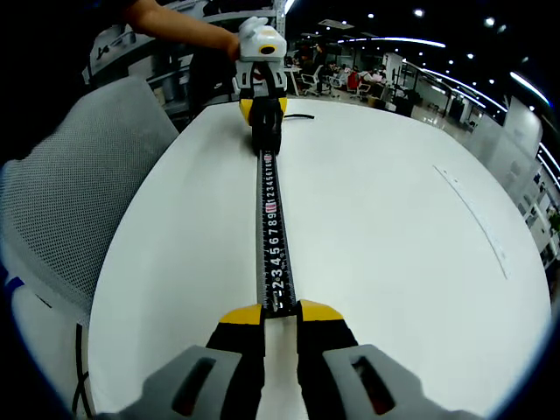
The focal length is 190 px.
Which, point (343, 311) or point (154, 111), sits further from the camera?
point (154, 111)

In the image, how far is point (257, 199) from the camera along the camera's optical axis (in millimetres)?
204

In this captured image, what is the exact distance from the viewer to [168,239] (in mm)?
168

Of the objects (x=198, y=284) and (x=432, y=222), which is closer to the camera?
(x=198, y=284)

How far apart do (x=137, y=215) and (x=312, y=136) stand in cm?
33.0

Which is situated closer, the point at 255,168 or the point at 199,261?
the point at 199,261

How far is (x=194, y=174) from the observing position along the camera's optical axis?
9.60 inches

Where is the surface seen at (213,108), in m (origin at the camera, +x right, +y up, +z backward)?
(-0.233, 0.362, -0.509)

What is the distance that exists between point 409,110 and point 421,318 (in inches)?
203.68

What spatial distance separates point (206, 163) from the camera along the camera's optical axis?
26.4 cm

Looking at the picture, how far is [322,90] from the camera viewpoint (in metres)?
3.612

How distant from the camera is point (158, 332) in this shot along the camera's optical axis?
10.5 cm

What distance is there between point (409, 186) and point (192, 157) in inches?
14.22

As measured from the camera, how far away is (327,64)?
3.397m

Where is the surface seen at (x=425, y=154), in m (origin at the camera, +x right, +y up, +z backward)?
(0.359, 0.158, -0.348)

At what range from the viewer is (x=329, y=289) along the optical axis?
0.143 m

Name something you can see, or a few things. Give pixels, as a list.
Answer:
- mesh chair (79,184)

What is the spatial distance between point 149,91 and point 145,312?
1.379ft
